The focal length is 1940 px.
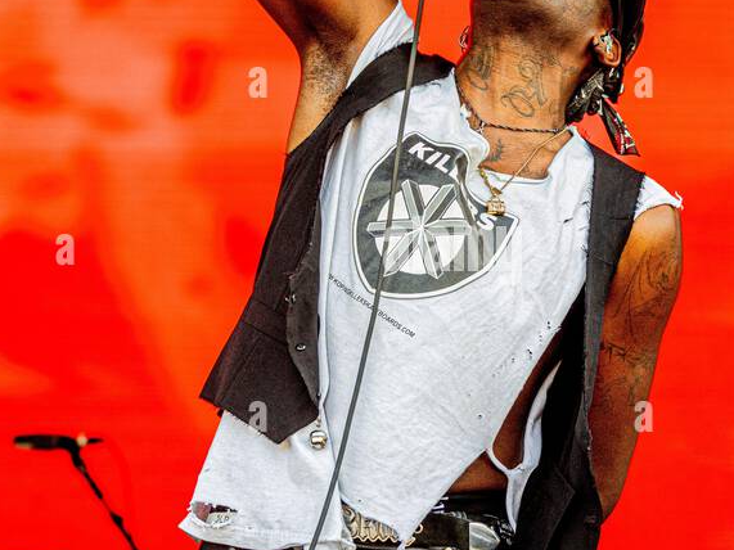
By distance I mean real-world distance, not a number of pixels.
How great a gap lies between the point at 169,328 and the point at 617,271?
174 cm

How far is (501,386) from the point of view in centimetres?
237

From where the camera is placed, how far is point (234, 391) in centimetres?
233

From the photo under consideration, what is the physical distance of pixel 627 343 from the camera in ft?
8.09

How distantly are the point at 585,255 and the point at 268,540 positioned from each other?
20.8 inches

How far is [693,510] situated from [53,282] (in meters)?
1.40

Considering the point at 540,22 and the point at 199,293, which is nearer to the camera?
the point at 540,22

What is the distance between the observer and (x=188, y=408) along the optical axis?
401 cm

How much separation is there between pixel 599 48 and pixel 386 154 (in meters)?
0.32

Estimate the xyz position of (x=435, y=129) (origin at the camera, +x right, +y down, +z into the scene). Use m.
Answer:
(0.09, -0.18, 2.44)

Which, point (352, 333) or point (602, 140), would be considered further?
point (602, 140)

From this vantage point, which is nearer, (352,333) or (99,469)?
(352,333)

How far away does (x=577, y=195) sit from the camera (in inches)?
95.8

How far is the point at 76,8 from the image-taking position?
404 centimetres

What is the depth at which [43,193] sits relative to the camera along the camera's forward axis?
401cm

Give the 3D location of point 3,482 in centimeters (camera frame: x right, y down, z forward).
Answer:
(-74, 43, 401)

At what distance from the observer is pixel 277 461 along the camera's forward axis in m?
2.32

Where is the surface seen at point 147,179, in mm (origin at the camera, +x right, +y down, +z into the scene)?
(-452, -197, 4028)

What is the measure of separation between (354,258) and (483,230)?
16 cm

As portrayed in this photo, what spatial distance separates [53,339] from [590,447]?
1790mm

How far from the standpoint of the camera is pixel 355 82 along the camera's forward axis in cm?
241
